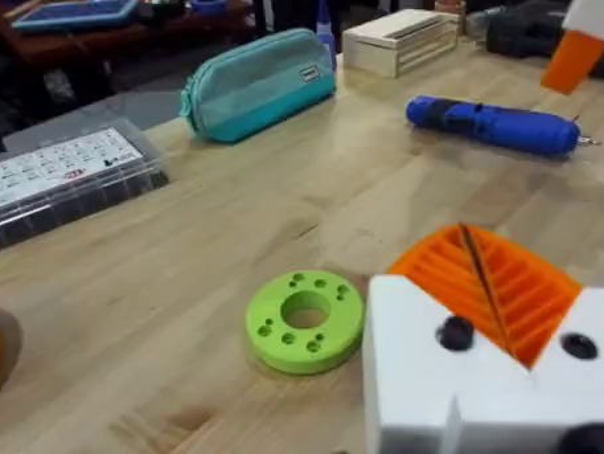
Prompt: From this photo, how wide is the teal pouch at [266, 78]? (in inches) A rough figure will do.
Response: I'd estimate 4 inches.

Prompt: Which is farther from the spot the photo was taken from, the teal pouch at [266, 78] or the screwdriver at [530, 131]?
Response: That would be the teal pouch.

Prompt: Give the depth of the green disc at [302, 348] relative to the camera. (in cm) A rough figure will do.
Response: 33 centimeters.

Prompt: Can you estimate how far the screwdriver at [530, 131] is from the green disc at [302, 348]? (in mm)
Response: 378 millimeters or so.

